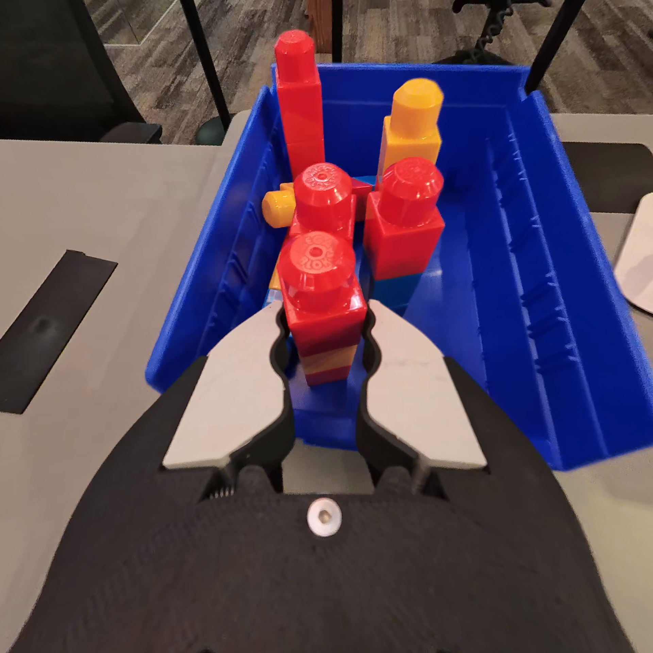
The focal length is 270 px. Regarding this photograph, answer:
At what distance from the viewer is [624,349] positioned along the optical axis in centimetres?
12.2

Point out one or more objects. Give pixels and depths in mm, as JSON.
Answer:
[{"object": "blue bin", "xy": [530, 247], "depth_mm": 187}]

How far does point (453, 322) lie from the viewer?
0.775ft

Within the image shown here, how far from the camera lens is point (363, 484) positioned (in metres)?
0.189

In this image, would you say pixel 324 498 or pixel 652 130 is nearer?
pixel 324 498

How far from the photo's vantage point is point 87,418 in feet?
0.837

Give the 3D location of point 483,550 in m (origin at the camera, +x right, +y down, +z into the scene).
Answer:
(0.026, 0.037, 0.045)

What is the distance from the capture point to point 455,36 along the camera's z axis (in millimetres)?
2033

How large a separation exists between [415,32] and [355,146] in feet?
9.216

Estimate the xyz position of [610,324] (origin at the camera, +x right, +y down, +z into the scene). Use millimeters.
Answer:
(134, -1, 129)

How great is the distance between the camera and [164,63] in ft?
6.487

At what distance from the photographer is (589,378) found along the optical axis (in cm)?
13.5

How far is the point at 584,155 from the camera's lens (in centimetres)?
32.7

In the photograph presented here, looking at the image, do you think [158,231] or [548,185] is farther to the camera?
[158,231]

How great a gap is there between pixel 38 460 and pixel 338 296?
319mm

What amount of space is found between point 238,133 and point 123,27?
130.10 inches

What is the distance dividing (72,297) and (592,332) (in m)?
0.462
